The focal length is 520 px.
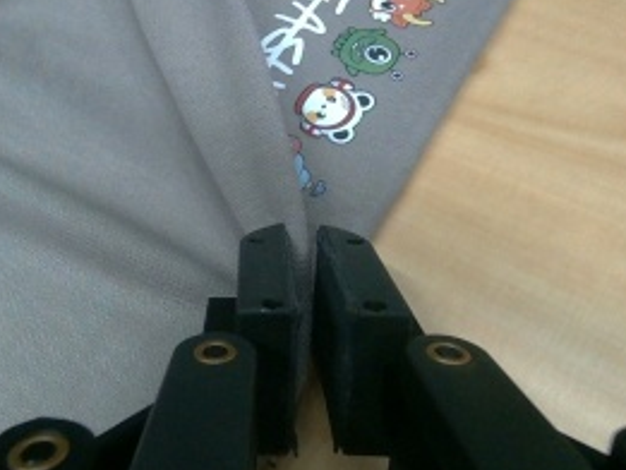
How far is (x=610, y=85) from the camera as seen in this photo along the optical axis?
6.01 inches

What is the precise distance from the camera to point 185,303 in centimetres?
9.7

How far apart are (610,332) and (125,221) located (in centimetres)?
10.6

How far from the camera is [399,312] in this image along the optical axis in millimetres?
75

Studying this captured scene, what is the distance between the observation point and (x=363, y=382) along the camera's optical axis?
76 mm

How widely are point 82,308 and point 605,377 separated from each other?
0.350ft

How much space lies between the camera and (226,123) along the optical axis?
122mm

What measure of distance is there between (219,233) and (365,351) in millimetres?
43

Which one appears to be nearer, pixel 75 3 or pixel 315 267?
pixel 315 267

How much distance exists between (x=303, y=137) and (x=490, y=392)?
0.255ft

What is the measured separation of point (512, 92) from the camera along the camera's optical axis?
149 millimetres

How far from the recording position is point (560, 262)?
12.6 cm

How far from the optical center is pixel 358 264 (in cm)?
8.8

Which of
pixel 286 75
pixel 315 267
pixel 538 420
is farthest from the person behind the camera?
pixel 286 75

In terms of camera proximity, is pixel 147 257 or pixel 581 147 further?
pixel 581 147

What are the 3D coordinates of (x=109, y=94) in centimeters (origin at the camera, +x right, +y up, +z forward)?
(-5.3, 3.6, 13.0)

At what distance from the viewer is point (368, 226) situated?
0.11 meters

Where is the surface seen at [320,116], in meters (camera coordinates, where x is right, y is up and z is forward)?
(0.001, 0.029, 0.131)

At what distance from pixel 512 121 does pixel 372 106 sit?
0.04m

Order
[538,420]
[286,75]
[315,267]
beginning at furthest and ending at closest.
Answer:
[286,75], [315,267], [538,420]

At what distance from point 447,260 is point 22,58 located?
4.94 inches

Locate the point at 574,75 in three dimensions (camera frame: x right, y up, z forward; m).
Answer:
(0.071, 0.044, 0.153)

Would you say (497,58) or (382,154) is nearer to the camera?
(382,154)
